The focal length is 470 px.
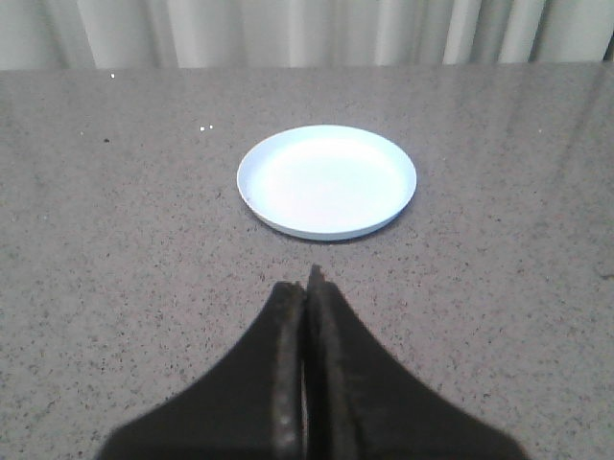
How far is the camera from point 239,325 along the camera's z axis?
36.9 cm

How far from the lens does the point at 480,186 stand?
1.621ft

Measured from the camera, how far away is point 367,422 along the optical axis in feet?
0.207

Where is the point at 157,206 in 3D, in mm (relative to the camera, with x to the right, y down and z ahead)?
(-153, -2, 481)

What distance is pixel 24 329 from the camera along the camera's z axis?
14.66 inches

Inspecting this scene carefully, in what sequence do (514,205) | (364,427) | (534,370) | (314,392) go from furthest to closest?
(514,205) → (534,370) → (314,392) → (364,427)

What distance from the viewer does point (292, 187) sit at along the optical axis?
1.637ft

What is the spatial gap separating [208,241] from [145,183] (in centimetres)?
12.4

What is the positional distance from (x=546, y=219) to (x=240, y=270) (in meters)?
0.292

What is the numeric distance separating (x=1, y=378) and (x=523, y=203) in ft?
1.544

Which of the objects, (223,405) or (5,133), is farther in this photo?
(5,133)

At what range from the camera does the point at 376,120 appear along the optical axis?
0.603m

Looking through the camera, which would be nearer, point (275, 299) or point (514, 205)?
point (275, 299)

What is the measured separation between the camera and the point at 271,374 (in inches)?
2.98

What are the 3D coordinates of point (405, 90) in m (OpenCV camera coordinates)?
(0.137, -0.166, 0.662)

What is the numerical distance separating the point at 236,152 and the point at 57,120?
0.257 meters

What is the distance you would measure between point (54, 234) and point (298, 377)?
1.461ft

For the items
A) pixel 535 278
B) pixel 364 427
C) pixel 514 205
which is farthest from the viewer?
pixel 514 205

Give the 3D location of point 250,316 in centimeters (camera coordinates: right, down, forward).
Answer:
(-4.5, 8.6, 37.5)

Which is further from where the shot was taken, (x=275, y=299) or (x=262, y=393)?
(x=275, y=299)

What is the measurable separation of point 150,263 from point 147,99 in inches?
12.67

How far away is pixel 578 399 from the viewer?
12.57 inches

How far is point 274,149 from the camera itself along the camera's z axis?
53.5 centimetres
